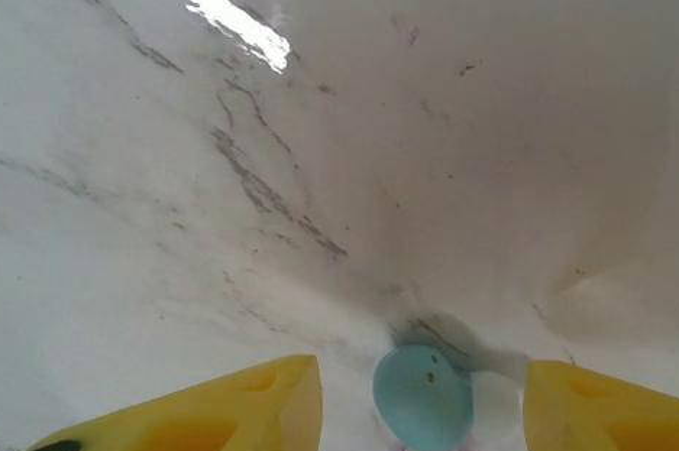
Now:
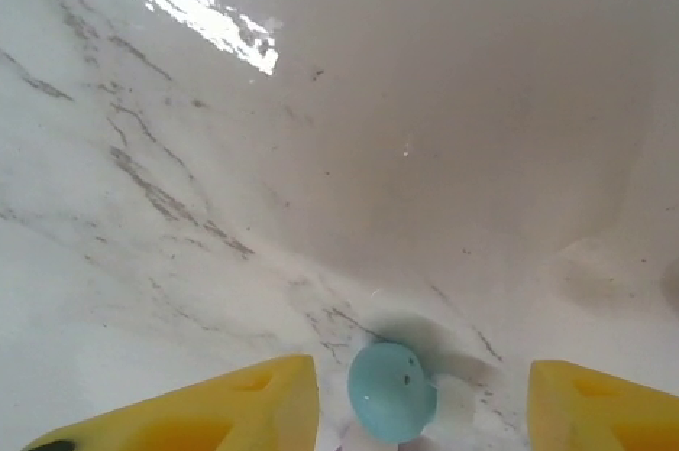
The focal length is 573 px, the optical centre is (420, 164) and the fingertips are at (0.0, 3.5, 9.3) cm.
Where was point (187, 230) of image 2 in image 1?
[278, 224]
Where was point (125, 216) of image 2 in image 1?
[212, 203]
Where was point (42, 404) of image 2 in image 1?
[76, 394]
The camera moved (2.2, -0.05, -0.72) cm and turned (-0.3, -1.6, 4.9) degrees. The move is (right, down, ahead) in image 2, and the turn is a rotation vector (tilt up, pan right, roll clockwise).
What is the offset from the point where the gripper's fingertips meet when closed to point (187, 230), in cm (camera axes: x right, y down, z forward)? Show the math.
Match in image 1: (278, 224)
Lens distortion: small
With the camera's turn undone = (278, 224) rotated by (0.3, 1.6, -4.9) degrees = (300, 232)
Shift in x = 300 - 187 = 113 px
Pixels from centre = 300 - 420 = -120 px
Depth = (focal length · move right - pixels from centre · move ahead) / shift = (573 · 2.2 - (-120) · (-0.72)) / 113 = (1260.6 - 86.4) / 113 = 1174.2 / 113 = 10.4 cm
Right of the camera = (x - centre x) · depth / focal length = (187 - 420) · 10.4 / 573 = -4.2 cm
Down from the camera = (y - centre y) · depth / focal length = (230 - 164) · 10.4 / 573 = 1.2 cm
From the fingertips = (right, down, depth) - fingertips = (-4.2, 1.2, 10.4) - (0.0, 3.5, 9.3) = (-4.2, -2.3, 1.1) cm
Between the fingers? no
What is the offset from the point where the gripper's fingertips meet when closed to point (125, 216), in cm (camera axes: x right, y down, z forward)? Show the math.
Match in image 1: (212, 203)
Lens distortion: small
With the camera's turn undone = (212, 203) rotated by (0.3, 1.6, -4.9) degrees = (234, 216)
Shift in x = 234 - 125 = 109 px
Pixels from centre = 234 - 420 = -186 px
Depth = (focal length · move right - pixels from centre · move ahead) / shift = (573 · 2.2 - (-186) · (-0.72)) / 109 = (1260.6 - 133.92) / 109 = 1126.68 / 109 = 10.3 cm
Right of the camera = (x - centre x) · depth / focal length = (125 - 420) · 10.3 / 573 = -5.3 cm
Down from the camera = (y - centre y) · depth / focal length = (216 - 164) · 10.3 / 573 = 0.9 cm
From the fingertips = (right, down, depth) - fingertips = (-5.3, 0.9, 10.3) - (0.0, 3.5, 9.3) = (-5.3, -2.6, 1.0) cm
Between the fingers? no
